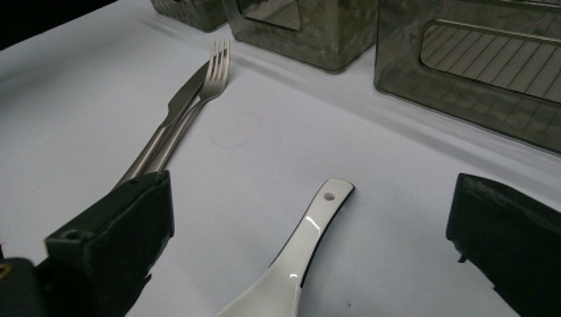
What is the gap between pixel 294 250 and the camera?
14.4 centimetres

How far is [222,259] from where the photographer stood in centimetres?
15.8

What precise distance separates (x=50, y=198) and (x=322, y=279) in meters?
0.208

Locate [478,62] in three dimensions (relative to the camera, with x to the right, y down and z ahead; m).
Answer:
(0.154, -0.075, 0.221)

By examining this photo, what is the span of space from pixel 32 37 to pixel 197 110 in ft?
1.359

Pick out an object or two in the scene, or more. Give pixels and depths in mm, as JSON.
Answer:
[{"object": "spoon", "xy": [298, 258], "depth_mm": 141}]

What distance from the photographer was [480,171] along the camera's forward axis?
0.163 metres

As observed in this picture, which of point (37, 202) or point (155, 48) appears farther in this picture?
point (155, 48)

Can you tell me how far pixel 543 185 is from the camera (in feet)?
0.496

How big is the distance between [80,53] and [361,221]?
0.423m

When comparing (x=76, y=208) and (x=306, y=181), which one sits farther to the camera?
(x=76, y=208)

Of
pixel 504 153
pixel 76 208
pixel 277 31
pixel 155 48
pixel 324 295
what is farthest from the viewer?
pixel 155 48

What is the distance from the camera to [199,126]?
237 millimetres

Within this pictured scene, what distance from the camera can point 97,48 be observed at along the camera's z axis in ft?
1.251

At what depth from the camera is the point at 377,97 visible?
0.719 ft

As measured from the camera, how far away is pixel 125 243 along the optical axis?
66 mm

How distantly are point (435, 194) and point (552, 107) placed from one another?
2.96 inches

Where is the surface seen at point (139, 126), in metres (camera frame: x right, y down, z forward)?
(-0.123, -0.029, 0.251)
